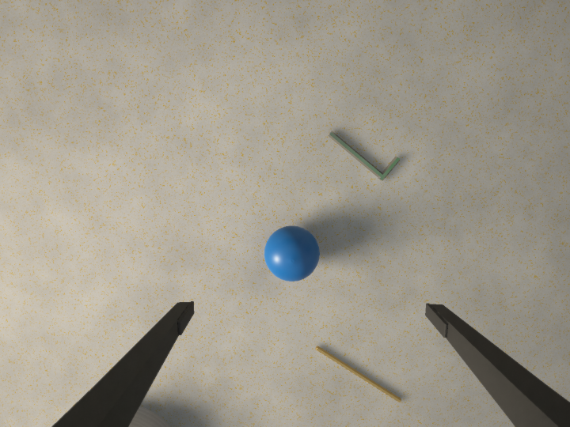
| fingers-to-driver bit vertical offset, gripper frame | 106 mm down. |
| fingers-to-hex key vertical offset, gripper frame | 65 mm up. |
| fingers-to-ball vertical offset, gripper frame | 5 mm up. |
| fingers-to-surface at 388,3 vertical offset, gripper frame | 175 mm up. |
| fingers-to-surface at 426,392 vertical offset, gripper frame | 125 mm down. |
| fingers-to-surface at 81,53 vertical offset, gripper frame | 141 mm up. |
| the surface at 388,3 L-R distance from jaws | 60 mm right. |
